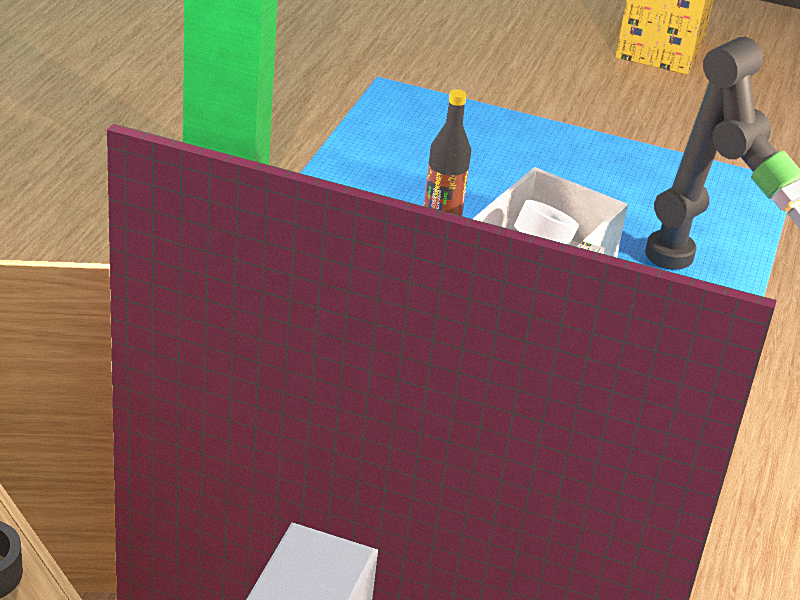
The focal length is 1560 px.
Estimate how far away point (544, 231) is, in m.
2.79
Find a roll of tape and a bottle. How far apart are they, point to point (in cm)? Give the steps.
Roll of tape: pixel (546, 222), depth ≈ 278.4 cm
Bottle: pixel (449, 161), depth ≈ 285.1 cm
Offset across the image ≈ 20.6 cm
Depth offset = 285.1 - 278.4 = 6.7 cm
Straight-line distance = sqrt(offset across the image^2 + depth offset^2) = sqrt(20.6^2 + 6.7^2) = 21.7 cm
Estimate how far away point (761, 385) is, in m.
3.74
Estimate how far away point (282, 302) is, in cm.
228.2
